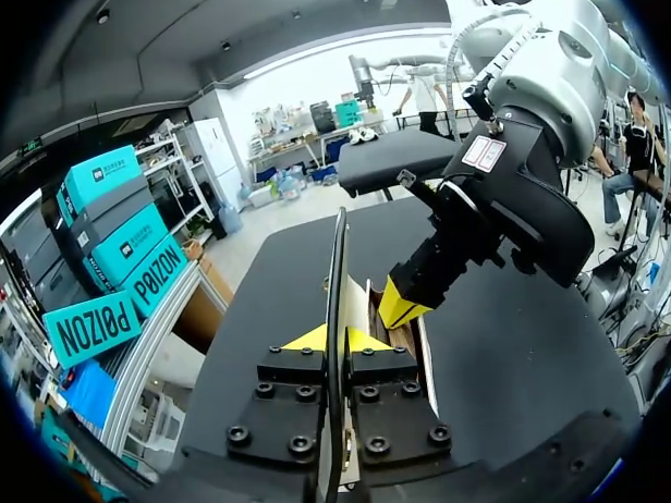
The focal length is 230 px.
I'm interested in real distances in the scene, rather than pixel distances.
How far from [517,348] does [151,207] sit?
1141 millimetres

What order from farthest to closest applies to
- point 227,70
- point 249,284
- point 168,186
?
1. point 227,70
2. point 168,186
3. point 249,284

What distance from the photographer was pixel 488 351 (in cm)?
24.1

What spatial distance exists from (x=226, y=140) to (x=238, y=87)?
1.360 m

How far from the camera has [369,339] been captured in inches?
3.99

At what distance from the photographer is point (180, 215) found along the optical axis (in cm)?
272.9

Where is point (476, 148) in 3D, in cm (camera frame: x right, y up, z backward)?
(9.6, 6.9, -12.4)

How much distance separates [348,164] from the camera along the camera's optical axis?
1.244 metres

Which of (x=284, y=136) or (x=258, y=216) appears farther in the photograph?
(x=284, y=136)

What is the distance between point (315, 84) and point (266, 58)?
115.8 centimetres

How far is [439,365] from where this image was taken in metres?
0.257

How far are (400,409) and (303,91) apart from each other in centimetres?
499.2

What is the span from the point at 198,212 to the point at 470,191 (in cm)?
378.8

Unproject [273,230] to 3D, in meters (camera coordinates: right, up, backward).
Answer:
(-0.784, 0.269, -2.863)

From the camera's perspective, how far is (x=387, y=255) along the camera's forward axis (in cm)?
48.8

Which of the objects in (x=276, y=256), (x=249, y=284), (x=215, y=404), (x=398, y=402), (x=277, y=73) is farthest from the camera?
(x=277, y=73)

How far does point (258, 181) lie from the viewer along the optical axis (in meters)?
4.231

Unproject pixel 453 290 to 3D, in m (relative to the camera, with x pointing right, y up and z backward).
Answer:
(0.200, -0.066, -0.352)

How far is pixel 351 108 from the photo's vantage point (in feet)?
12.121

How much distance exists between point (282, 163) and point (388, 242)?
4317 millimetres

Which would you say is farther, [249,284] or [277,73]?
[277,73]

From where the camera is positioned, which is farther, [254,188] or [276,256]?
[254,188]

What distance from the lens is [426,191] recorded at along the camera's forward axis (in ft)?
0.434
